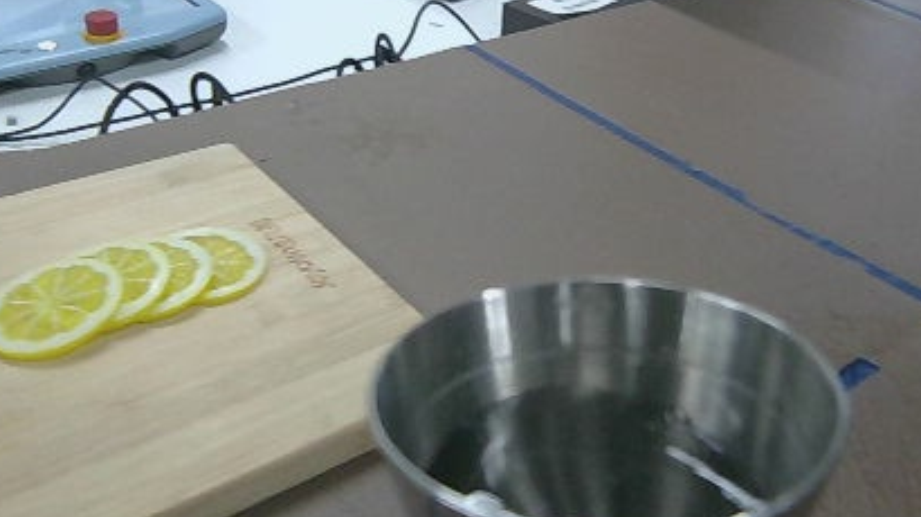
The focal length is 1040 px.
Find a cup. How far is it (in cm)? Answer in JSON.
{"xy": [612, 450], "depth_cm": 14.0}
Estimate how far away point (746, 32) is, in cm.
86.6
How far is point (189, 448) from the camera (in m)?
0.388
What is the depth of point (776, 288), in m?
0.539
